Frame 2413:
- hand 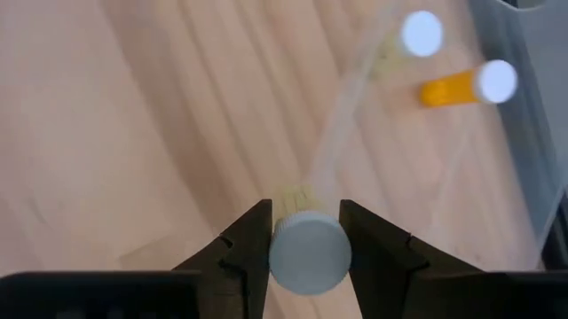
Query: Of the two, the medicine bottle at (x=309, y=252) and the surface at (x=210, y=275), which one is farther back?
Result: medicine bottle at (x=309, y=252)
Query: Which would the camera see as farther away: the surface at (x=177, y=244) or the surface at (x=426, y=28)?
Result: surface at (x=177, y=244)
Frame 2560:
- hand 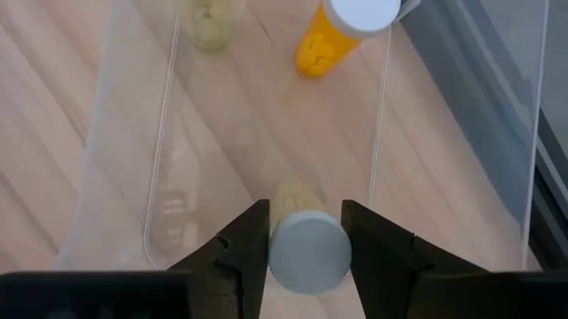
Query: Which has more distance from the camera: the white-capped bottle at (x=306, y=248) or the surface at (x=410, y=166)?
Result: surface at (x=410, y=166)
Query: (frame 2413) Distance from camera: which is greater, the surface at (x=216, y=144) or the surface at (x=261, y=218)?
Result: surface at (x=216, y=144)
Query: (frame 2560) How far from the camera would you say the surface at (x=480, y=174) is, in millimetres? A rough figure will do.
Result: 184
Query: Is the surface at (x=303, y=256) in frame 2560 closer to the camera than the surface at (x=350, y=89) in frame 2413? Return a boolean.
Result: True
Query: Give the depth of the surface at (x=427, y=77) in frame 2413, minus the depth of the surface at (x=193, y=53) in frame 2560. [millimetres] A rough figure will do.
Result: 93
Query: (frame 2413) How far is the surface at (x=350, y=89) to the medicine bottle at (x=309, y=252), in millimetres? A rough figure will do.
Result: 180
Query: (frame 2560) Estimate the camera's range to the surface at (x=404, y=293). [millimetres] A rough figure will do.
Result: 64
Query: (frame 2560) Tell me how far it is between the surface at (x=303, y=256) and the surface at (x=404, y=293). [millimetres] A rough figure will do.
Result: 31
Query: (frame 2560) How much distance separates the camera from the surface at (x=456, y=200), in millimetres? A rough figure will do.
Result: 180
